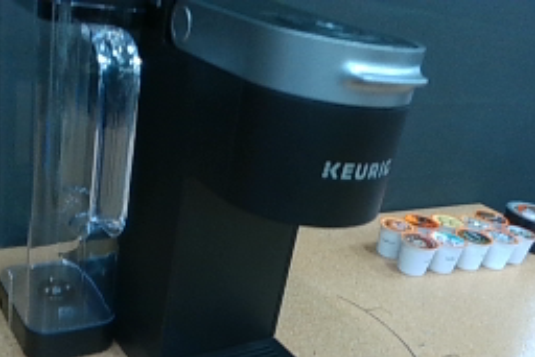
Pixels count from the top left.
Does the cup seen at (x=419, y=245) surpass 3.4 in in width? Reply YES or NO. NO
